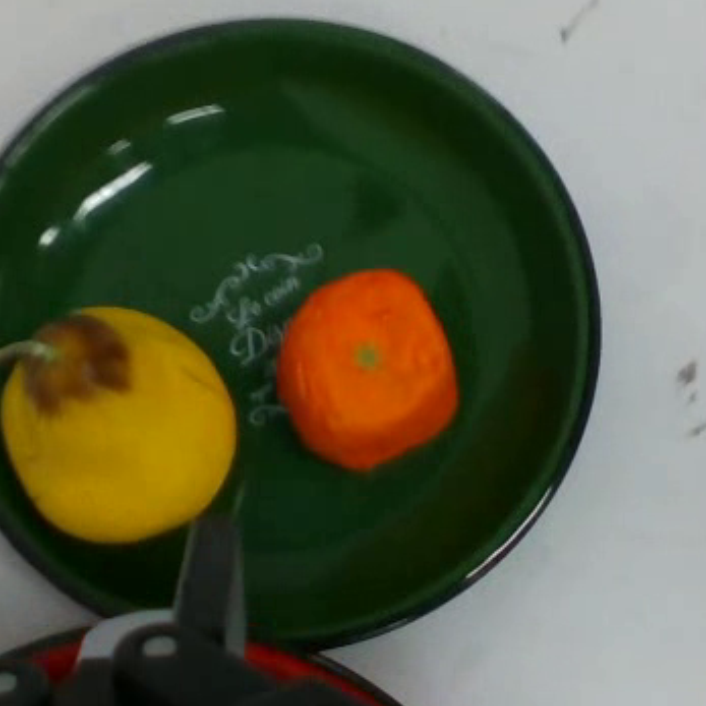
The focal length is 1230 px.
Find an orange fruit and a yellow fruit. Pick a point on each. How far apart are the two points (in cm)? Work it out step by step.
Orange fruit: at (365, 367), depth: about 39.1 cm
Yellow fruit: at (116, 409), depth: about 35.8 cm
Offset across the image: about 7.5 cm
Depth offset = 39.1 - 35.8 = 3.3 cm
Total distance = sqrt(offset across the image^2 + depth offset^2) = sqrt(7.5^2 + 3.3^2) = 8.2 cm
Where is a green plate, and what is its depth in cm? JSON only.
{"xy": [234, 165], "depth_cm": 45.9}
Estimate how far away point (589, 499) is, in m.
0.429
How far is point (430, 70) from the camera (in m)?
0.439
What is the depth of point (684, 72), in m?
0.469
